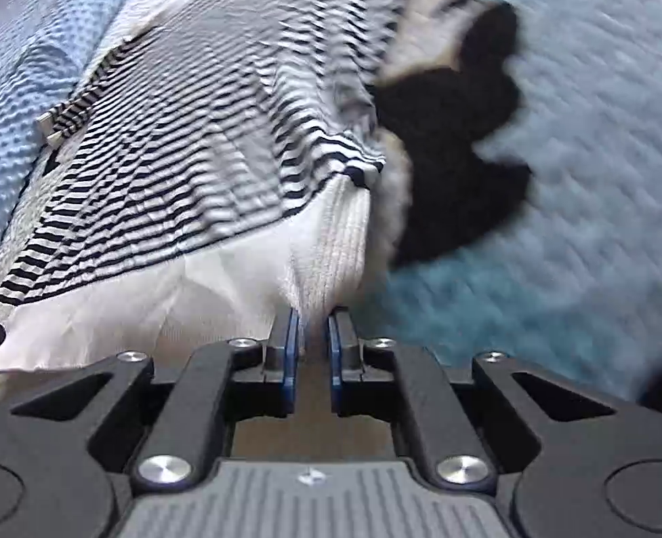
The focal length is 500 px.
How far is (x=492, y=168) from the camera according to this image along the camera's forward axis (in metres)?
0.215

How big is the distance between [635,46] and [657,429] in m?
0.205

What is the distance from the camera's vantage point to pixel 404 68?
27.6 cm

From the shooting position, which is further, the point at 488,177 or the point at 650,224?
the point at 488,177

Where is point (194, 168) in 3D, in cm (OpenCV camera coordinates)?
(-9.4, -6.8, 33.4)

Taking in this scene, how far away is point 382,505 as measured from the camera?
5.8cm

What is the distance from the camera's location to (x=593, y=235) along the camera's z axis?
178 mm

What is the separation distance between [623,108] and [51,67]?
2.482ft

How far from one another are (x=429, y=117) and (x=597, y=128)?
3.54 inches

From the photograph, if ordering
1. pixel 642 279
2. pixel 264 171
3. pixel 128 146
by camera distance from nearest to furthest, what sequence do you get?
pixel 642 279 < pixel 264 171 < pixel 128 146

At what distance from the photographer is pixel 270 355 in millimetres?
103

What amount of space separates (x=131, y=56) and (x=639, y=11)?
1.866ft

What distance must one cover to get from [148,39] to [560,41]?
1.679ft

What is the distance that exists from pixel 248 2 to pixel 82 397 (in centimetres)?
46.3

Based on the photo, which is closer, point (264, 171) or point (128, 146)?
point (264, 171)

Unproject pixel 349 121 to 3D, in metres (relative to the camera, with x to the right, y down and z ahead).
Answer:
(0.011, -0.084, 0.278)

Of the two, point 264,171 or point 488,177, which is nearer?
point 488,177

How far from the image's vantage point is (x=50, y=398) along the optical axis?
0.073 meters

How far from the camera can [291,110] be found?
297 mm

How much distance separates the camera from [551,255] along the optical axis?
184mm

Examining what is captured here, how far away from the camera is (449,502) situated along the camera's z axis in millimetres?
57

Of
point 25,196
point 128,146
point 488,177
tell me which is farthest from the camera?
point 25,196

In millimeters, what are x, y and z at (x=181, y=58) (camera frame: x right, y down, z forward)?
(-152, -210, 462)
